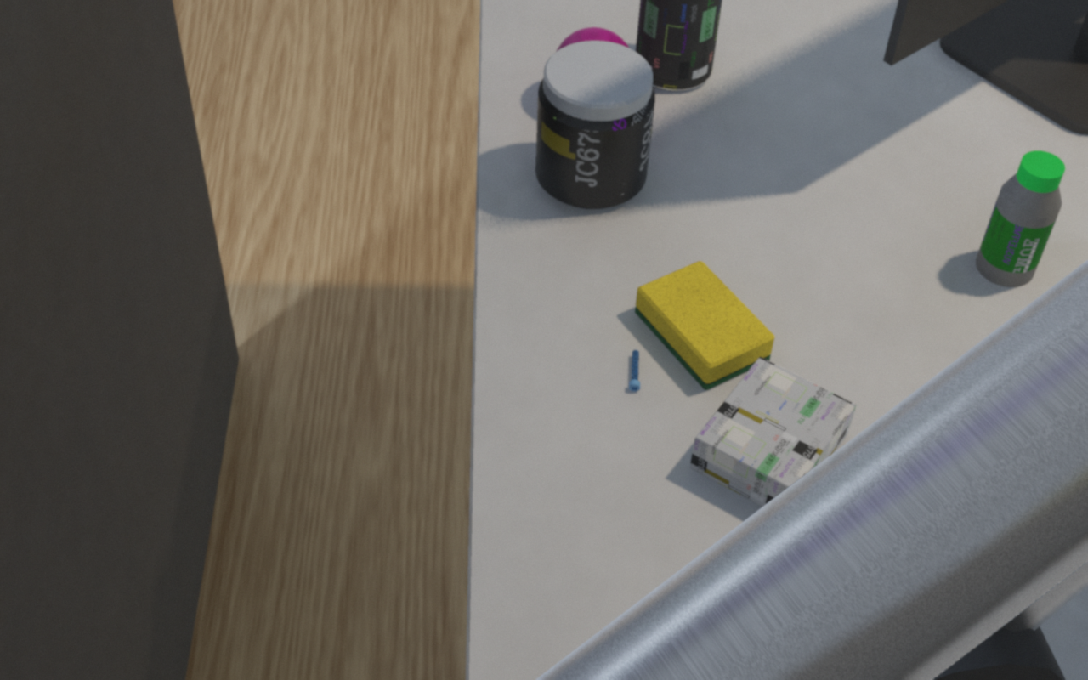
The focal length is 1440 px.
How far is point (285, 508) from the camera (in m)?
1.765
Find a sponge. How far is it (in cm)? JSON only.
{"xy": [703, 324], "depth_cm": 98.7}
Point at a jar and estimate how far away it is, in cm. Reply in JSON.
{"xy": [594, 124], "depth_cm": 103.7}
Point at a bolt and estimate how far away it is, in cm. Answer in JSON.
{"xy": [635, 368], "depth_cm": 98.5}
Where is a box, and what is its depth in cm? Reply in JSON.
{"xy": [770, 433], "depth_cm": 91.6}
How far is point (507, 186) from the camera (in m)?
1.115
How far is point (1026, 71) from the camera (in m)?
1.219
